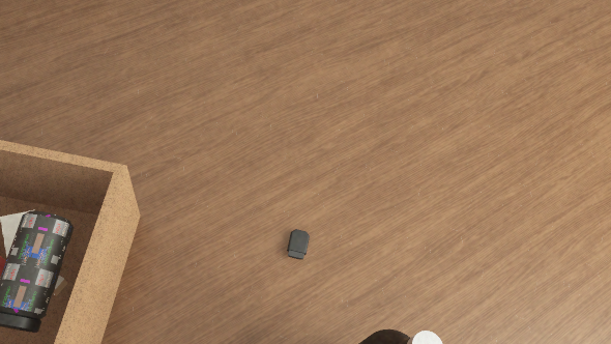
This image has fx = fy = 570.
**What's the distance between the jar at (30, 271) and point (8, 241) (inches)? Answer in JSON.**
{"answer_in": 3.2}

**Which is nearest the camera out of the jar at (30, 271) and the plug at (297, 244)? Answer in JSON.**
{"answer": "jar"}

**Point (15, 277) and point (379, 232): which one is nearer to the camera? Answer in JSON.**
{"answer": "point (15, 277)"}

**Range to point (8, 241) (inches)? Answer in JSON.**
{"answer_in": 27.6}

